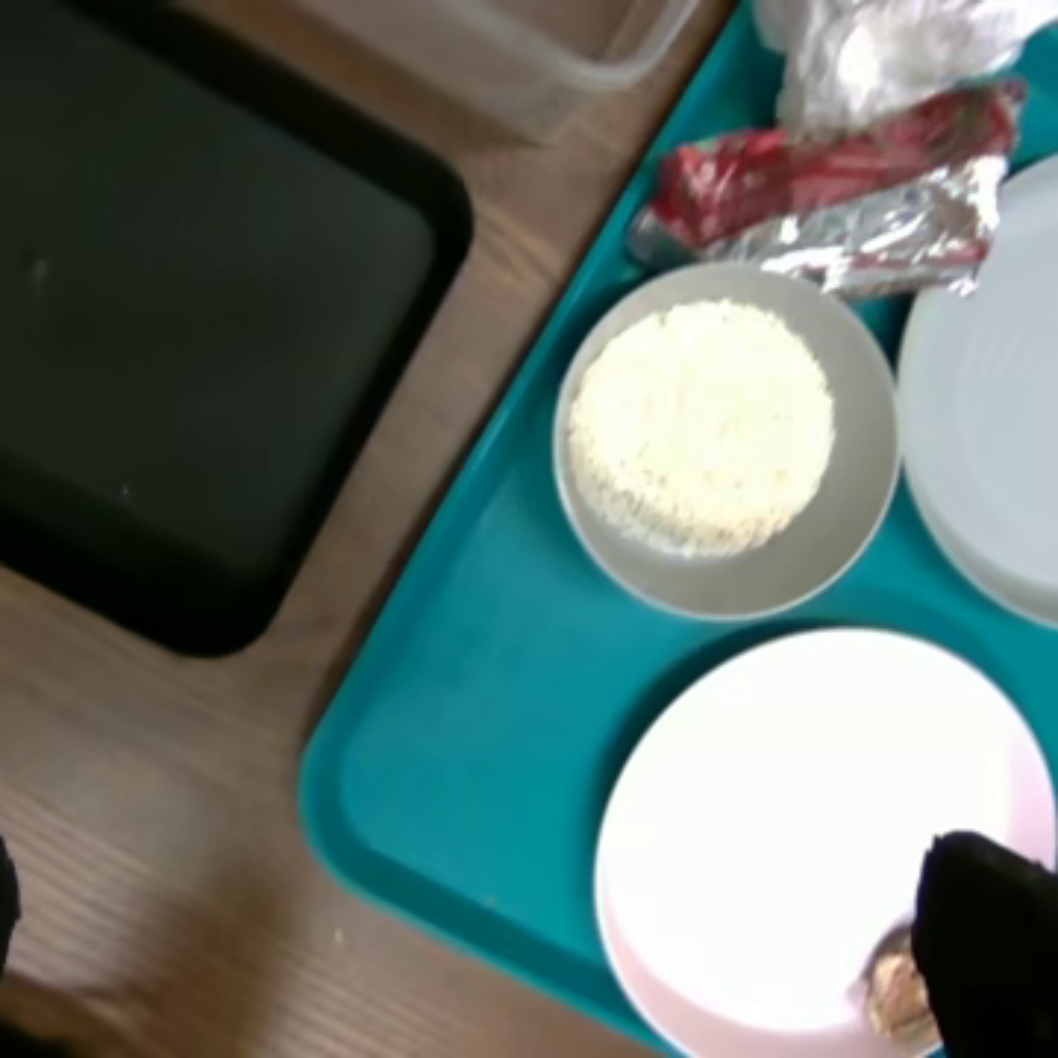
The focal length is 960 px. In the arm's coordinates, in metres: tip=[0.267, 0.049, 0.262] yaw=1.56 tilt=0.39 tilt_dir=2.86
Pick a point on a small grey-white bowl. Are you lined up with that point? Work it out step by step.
Small grey-white bowl: pixel (747, 586)
Spot straight below the gripper: (382, 564)
Error right in the picture ~ 0.134 m
Error up in the picture ~ -0.005 m
Picture right, in the arm's axes = (cos(yaw), sin(yaw)) = (cos(1.56), sin(1.56)) = (0.011, 1.000)
Picture up, in the arm's axes = (-sin(yaw), cos(yaw)) = (-1.000, 0.011)
Move = error right * picture right + error up * picture up = 0.134 * (0.011, 1.000) + (-0.005) * (-1.000, 0.011) = (0.006, 0.134) m
New position = tip + move = (0.267, 0.049) + (0.006, 0.134) = (0.273, 0.183) m
Distance to move = sqrt(0.006**2 + 0.134**2) = 0.134 m
Lined up (within 0.02 m)? 0.134 >= 0.02, so no
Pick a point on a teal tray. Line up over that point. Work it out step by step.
Teal tray: pixel (518, 671)
Spot straight below the gripper: (382, 564)
Error right in the picture ~ 0.052 m
Error up in the picture ~ -0.041 m
Picture right, in the arm's axes = (cos(yaw), sin(yaw)) = (cos(1.56), sin(1.56)) = (0.011, 1.000)
Picture up, in the arm's axes = (-sin(yaw), cos(yaw)) = (-1.000, 0.011)
Move = error right * picture right + error up * picture up = 0.052 * (0.011, 1.000) + (-0.041) * (-1.000, 0.011) = (0.042, 0.052) m
New position = tip + move = (0.267, 0.049) + (0.042, 0.052) = (0.309, 0.101) m
Distance to move = sqrt(0.042**2 + 0.052**2) = 0.067 m
Lined up already (within 0.02 m)? 0.067 >= 0.02, so no
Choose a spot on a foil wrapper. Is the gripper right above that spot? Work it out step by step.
Foil wrapper: pixel (859, 216)
Spot straight below the gripper: (382, 564)
Error right in the picture ~ 0.157 m
Error up in the picture ~ 0.124 m
Picture right, in the arm's axes = (cos(yaw), sin(yaw)) = (cos(1.56), sin(1.56)) = (0.011, 1.000)
Picture up, in the arm's axes = (-sin(yaw), cos(yaw)) = (-1.000, 0.011)
Move = error right * picture right + error up * picture up = 0.157 * (0.011, 1.000) + 0.124 * (-1.000, 0.011) = (-0.122, 0.158) m
New position = tip + move = (0.267, 0.049) + (-0.122, 0.158) = (0.145, 0.207) m
Distance to move = sqrt((-0.122)**2 + 0.158**2) = 0.200 m
Lined up (within 0.02 m)? 0.200 >= 0.02, so no
